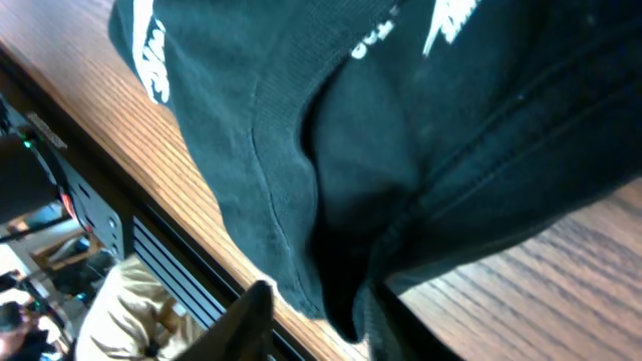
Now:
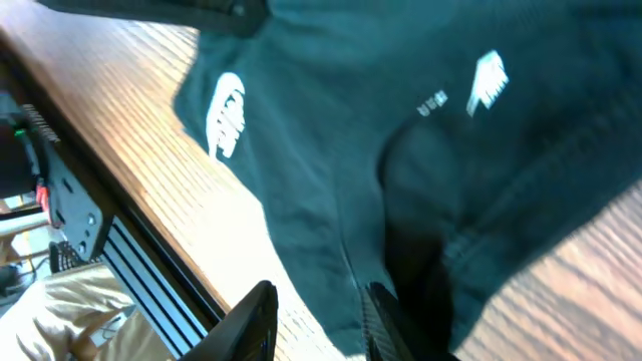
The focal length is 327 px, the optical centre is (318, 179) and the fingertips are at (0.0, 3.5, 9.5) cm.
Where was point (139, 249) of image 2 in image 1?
[162, 246]
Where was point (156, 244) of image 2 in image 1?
[179, 239]
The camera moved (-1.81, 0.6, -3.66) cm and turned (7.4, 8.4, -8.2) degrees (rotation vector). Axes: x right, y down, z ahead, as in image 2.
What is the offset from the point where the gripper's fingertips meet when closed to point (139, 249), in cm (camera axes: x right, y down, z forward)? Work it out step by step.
Same point in image 1: (162, 246)
Lens distortion: small
Corrected for the turn = (162, 246) rotated by (-7.4, -8.4, 8.2) degrees = (79, 270)
Parallax in x = 79 − 139 = -60 px
Pixels from centre = 79 − 318 = -239 px
Depth = (focal length × move right − pixels from centre × move ahead) ÷ parallax = (327 × (-1.81) − (-239) × (-3.66)) ÷ (-60) = (-591.87 − 874.74) ÷ (-60) = -1466.61 ÷ (-60) = 24.4 cm
Right of the camera = (x − centre x) × depth ÷ focal length = (139 − 318) × 24.4 ÷ 327 = -13.4 cm
Down from the camera = (y − centre y) × depth ÷ focal length = (249 − 179) × 24.4 ÷ 327 = 5.2 cm
From the fingertips = (right, down, depth) − fingertips = (-13.4, 5.2, 24.4) − (0.0, 3.5, 9.5) = (-13.4, 1.7, 14.9) cm
Would closing now pinch that exact spot? no
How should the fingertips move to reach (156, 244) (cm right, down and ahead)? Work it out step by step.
Same point in image 1: (179, 239)
Lens distortion: small
Corrected for the turn = (179, 239) rotated by (-7.4, -8.4, 8.2) degrees = (101, 264)
Parallax in x = 101 − 156 = -55 px
Pixels from centre = 101 − 318 = -217 px
Depth = (focal length × move right − pixels from centre × move ahead) ÷ parallax = (327 × (-1.81) − (-217) × (-3.66)) ÷ (-55) = (-591.87 − 794.22) ÷ (-55) = -1386.09 ÷ (-55) = 25.2 cm
Right of the camera = (x − centre x) × depth ÷ focal length = (156 − 318) × 25.2 ÷ 327 = -12.5 cm
Down from the camera = (y − centre y) × depth ÷ focal length = (244 − 179) × 25.2 ÷ 327 = 5.0 cm
From the fingertips = (right, down, depth) − fingertips = (-12.5, 5.0, 25.2) − (0.0, 3.5, 9.5) = (-12.5, 1.5, 15.7) cm
Would closing now pinch that exact spot? no
